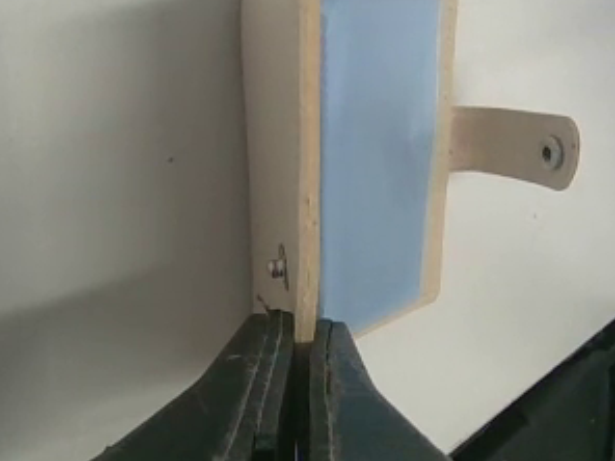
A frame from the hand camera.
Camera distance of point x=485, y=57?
0.272 m
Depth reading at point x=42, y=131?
0.152 m
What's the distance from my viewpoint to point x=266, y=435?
0.092 m
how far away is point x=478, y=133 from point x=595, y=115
0.136 m
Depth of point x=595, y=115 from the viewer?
0.356 m
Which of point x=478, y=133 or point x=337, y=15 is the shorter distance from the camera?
point x=337, y=15
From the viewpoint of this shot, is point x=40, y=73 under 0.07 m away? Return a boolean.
false
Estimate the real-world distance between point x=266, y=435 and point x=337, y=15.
0.114 m
